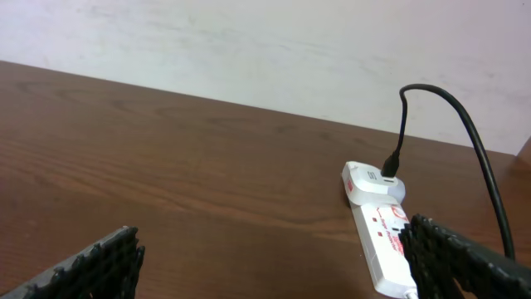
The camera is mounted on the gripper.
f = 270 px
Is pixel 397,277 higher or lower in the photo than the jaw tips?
Pixel 397,277 is lower in the photo.
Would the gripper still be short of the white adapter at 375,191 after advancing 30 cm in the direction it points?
Nope.
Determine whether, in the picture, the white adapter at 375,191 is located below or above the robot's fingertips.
In the picture, the white adapter at 375,191 is above the robot's fingertips.
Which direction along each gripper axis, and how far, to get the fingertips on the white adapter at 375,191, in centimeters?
You'd move 13.4 cm to the right, 11.0 cm down and 20.2 cm forward.
